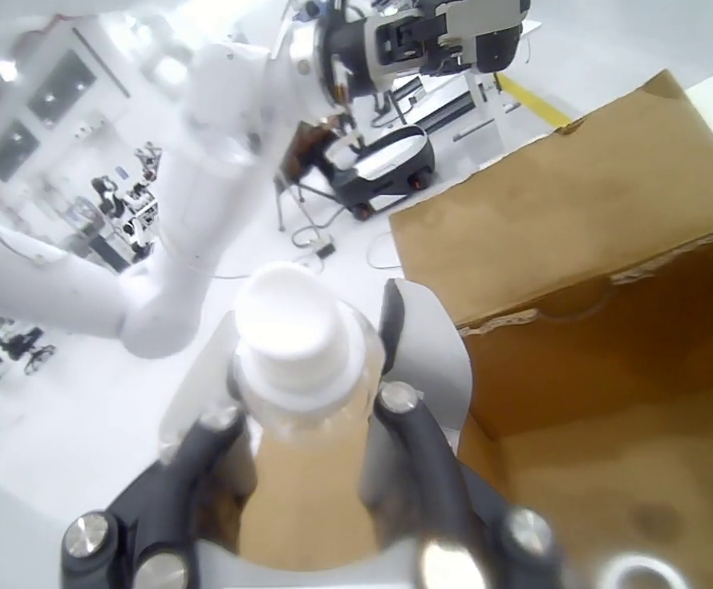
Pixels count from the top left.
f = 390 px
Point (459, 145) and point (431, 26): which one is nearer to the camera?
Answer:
Point (431, 26).
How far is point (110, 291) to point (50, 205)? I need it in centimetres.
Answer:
Approx. 649.3 cm.
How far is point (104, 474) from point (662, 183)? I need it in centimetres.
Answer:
Approx. 281.5 cm.
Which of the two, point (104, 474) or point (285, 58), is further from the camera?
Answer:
Point (104, 474).
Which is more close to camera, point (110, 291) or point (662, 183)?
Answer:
Point (662, 183).
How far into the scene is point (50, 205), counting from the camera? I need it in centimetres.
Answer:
Approx. 523.0 cm.
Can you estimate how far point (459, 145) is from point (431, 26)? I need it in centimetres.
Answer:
Approx. 281.5 cm.
